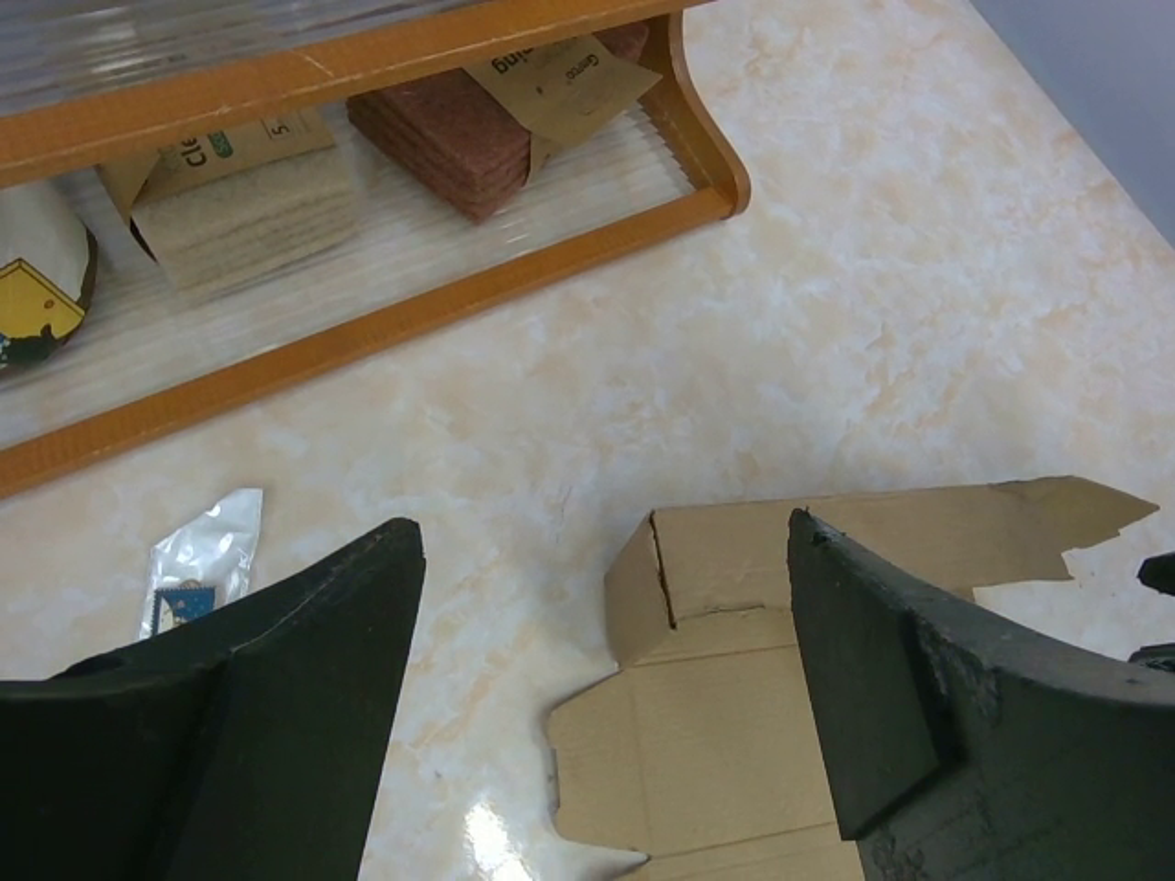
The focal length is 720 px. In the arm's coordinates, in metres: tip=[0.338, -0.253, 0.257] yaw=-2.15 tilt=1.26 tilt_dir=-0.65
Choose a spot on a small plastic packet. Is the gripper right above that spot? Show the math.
Small plastic packet: pixel (202, 564)
Going straight down, the gripper lands at: (507, 647)
Gap right in the picture ≈ -0.149 m
Gap up in the picture ≈ 0.034 m
Picture right, in the arm's axes = (cos(yaw), sin(yaw)) = (cos(-2.15), sin(-2.15)) = (-0.547, -0.837)
Picture up, in the arm's axes = (-sin(yaw), cos(yaw)) = (0.837, -0.547)
Move = gap right · picture right + gap up · picture up = -0.149 · (-0.547, -0.837) + 0.034 · (0.837, -0.547) = (0.110, 0.106) m
New position = tip + move = (0.338, -0.253) + (0.110, 0.106) = (0.448, -0.147) m
Length of the move = √(0.110² + 0.106²) = 0.153 m
Lined up (within 0.02 m)? 0.153 ≥ 0.02, so no
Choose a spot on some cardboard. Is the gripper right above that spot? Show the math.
Cardboard: pixel (687, 757)
Going straight down, the gripper lands at: (507, 647)
Gap right in the picture ≈ 0.095 m
Gap up in the picture ≈ -0.052 m
Picture right, in the arm's axes = (cos(yaw), sin(yaw)) = (cos(-2.15), sin(-2.15)) = (-0.547, -0.837)
Picture up, in the arm's axes = (-sin(yaw), cos(yaw)) = (0.837, -0.547)
Move = gap right · picture right + gap up · picture up = 0.095 · (-0.547, -0.837) + (-0.052) · (0.837, -0.547) = (-0.095, -0.051) m
New position = tip + move = (0.338, -0.253) + (-0.095, -0.051) = (0.243, -0.304) m
Length of the move = √((-0.095)² + (-0.051)²) = 0.108 m
Lined up (within 0.02 m)? 0.108 ≥ 0.02, so no
